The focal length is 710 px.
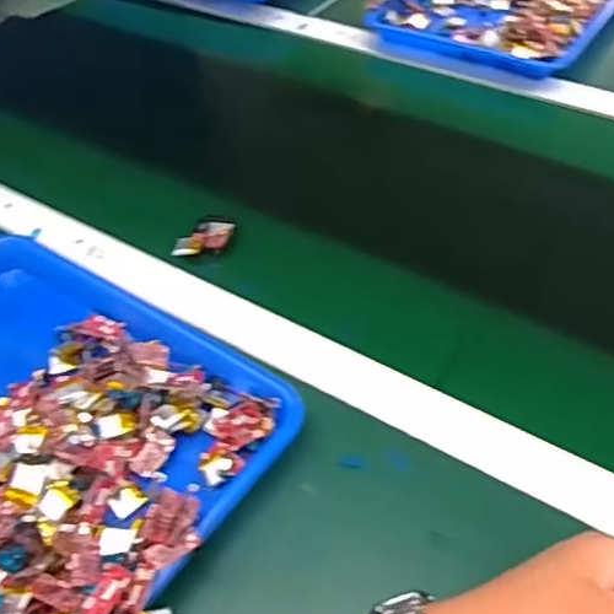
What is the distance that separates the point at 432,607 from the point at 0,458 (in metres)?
0.276

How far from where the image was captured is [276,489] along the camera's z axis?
1.454 ft

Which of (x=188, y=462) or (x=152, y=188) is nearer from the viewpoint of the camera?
(x=188, y=462)

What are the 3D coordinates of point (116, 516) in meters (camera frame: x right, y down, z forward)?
(-0.119, 0.131, 0.448)

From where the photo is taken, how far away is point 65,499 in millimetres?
432

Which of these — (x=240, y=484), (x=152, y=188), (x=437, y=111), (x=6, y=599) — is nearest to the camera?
(x=6, y=599)

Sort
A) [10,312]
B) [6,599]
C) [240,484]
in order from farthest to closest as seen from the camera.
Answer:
[10,312] → [240,484] → [6,599]

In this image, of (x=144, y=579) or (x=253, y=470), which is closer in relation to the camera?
(x=144, y=579)

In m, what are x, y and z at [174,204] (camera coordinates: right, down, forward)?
(-0.176, -0.137, 0.957)

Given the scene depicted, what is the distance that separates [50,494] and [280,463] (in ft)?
0.457

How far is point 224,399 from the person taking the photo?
49.3cm

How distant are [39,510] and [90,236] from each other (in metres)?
0.279

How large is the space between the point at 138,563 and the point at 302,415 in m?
0.132

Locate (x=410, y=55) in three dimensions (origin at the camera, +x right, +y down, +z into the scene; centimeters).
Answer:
(11.6, -27.9, 79.0)

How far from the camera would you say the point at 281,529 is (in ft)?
1.443

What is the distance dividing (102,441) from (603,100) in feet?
1.942

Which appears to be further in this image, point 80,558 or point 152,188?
point 152,188

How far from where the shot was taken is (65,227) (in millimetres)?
637

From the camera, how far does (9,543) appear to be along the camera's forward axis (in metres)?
0.415

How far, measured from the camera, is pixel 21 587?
15.77 inches

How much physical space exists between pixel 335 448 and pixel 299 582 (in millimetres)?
84

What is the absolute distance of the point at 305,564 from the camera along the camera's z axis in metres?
0.439

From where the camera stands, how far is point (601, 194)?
42.03 inches
